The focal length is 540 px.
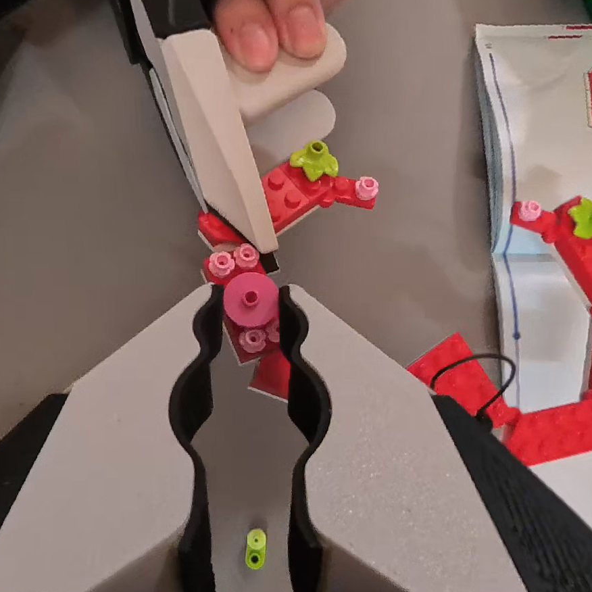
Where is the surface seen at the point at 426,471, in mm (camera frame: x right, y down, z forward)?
(19, 26, 80)

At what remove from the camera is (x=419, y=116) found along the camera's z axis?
28.9 centimetres

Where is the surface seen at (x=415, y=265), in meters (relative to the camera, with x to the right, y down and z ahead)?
(0.055, -0.013, 0.264)

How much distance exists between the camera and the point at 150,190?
273 mm

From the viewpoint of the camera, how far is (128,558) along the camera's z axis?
0.064 metres

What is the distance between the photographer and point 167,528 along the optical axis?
69 mm

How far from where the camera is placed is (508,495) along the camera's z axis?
0.254 feet

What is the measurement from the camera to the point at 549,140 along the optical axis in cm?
26.3

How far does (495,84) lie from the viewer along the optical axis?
0.281 m

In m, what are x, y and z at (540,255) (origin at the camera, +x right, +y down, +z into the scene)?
(0.112, -0.017, 0.264)

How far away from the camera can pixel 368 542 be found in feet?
0.226

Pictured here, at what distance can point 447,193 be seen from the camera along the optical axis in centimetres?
27.6
